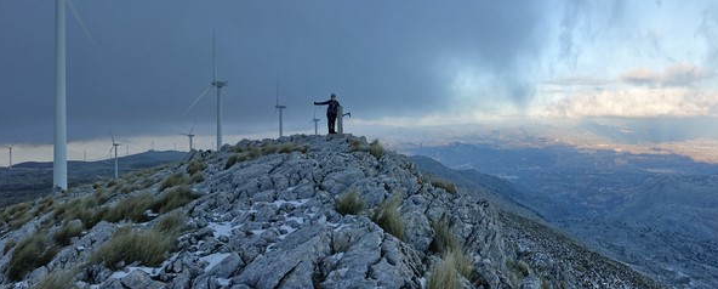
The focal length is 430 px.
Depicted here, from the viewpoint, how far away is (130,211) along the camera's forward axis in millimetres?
16237

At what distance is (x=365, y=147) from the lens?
2424cm

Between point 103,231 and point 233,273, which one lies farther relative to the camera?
point 103,231

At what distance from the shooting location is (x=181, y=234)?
42.2 ft

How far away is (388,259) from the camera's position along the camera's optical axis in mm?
10364

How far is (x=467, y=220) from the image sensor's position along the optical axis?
16975 millimetres

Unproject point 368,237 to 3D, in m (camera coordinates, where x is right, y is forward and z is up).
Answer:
(0.24, 11.36, -2.47)

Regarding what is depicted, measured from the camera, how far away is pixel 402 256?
34.8ft

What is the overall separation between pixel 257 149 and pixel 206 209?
10.8 meters

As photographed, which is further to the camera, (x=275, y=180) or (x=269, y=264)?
(x=275, y=180)

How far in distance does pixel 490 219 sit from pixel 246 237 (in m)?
10.9

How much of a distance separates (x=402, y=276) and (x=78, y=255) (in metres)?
9.30

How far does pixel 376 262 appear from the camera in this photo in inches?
400

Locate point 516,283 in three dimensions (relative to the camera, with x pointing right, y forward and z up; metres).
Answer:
(5.16, 14.06, -4.58)

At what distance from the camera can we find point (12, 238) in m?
17.1

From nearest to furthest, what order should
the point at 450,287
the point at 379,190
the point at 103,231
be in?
the point at 450,287 → the point at 103,231 → the point at 379,190

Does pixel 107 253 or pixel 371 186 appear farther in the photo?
pixel 371 186

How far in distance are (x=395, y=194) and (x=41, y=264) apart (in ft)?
36.7

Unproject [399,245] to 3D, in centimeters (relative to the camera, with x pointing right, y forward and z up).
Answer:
(106, 1113, -264)

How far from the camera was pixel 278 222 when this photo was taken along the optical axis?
13.7 meters

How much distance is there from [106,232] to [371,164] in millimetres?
11248

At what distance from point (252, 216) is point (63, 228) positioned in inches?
259

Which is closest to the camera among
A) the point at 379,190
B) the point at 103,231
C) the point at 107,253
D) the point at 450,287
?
the point at 450,287
